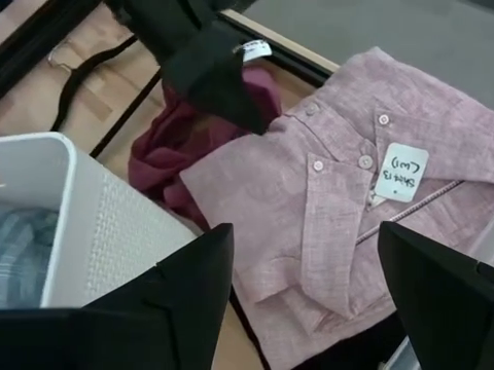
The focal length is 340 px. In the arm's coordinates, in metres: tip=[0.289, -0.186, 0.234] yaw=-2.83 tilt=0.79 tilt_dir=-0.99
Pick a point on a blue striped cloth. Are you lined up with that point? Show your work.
Blue striped cloth: pixel (3, 235)
Going straight down, the gripper lands at: (353, 291)
Error right in the image ≈ -0.233 m
Error up in the image ≈ 0.030 m
Image right, in the arm's axes = (cos(yaw), sin(yaw)) = (cos(-2.83), sin(-2.83)) = (-0.952, -0.307)
Image up, in the arm's axes = (-sin(yaw), cos(yaw)) = (0.307, -0.952)
Move = error right * image right + error up * image up = -0.233 * (-0.952, -0.307) + 0.030 * (0.307, -0.952) = (0.231, 0.043) m
Target = tip + move = (0.289, -0.186) + (0.231, 0.043) = (0.520, -0.143) m
Length of the move = sqrt(0.231^2 + 0.043^2) = 0.235 m
Lined up (within 0.02 m)? 0.235 >= 0.02, so no
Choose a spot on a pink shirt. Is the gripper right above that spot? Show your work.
Pink shirt: pixel (282, 184)
Going straight down, the gripper lands at: (353, 291)
Error right in the image ≈ -0.059 m
Error up in the image ≈ 0.097 m
Image right, in the arm's axes = (cos(yaw), sin(yaw)) = (cos(-2.83), sin(-2.83)) = (-0.952, -0.307)
Image up, in the arm's axes = (-sin(yaw), cos(yaw)) = (0.307, -0.952)
Move = error right * image right + error up * image up = -0.059 * (-0.952, -0.307) + 0.097 * (0.307, -0.952) = (0.086, -0.074) m
Target = tip + move = (0.289, -0.186) + (0.086, -0.074) = (0.375, -0.260) m
Length of the move = sqrt(0.086^2 + (-0.074)^2) = 0.113 m
Lined up (within 0.02 m)? 0.113 >= 0.02, so no
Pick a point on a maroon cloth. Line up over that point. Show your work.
Maroon cloth: pixel (173, 145)
Going straight down, the gripper lands at: (353, 291)
Error right in the image ≈ -0.201 m
Error up in the image ≈ 0.172 m
Image right, in the arm's axes = (cos(yaw), sin(yaw)) = (cos(-2.83), sin(-2.83)) = (-0.952, -0.307)
Image up, in the arm's axes = (-sin(yaw), cos(yaw)) = (0.307, -0.952)
Move = error right * image right + error up * image up = -0.201 * (-0.952, -0.307) + 0.172 * (0.307, -0.952) = (0.244, -0.102) m
Target = tip + move = (0.289, -0.186) + (0.244, -0.102) = (0.533, -0.288) m
Length of the move = sqrt(0.244^2 + (-0.102)^2) = 0.264 m
Already lined up (within 0.02 m)? 0.264 >= 0.02, so no
